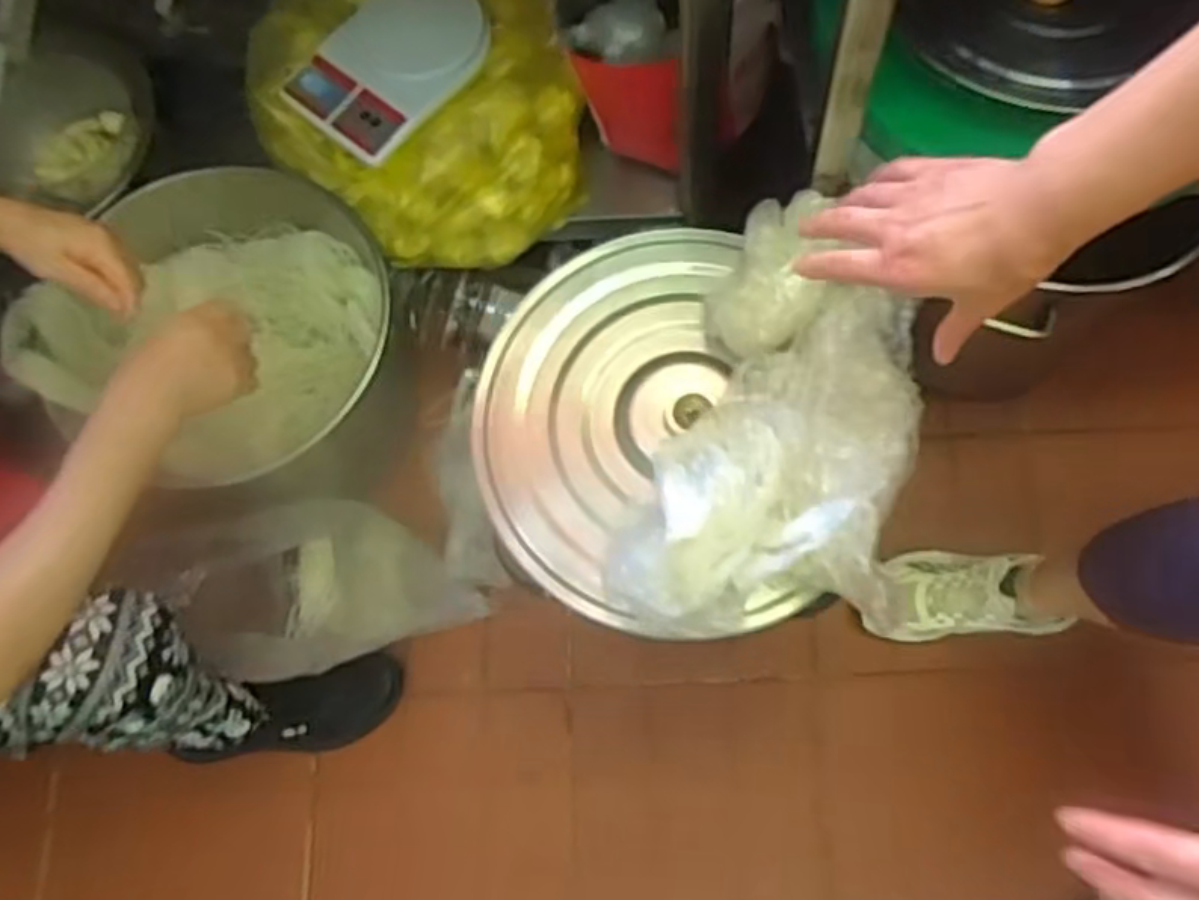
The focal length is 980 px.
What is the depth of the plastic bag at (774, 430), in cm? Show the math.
Endpoints: (799, 193), (738, 632)
Real size ≈ 35.5 cm
Apparent size = √((799 − 738)² + (632 − 193)²) = 443 px
Depth = focal length × real size ÷ apparent size = 980 × 35.5 ÷ 443 = 78.5 cm
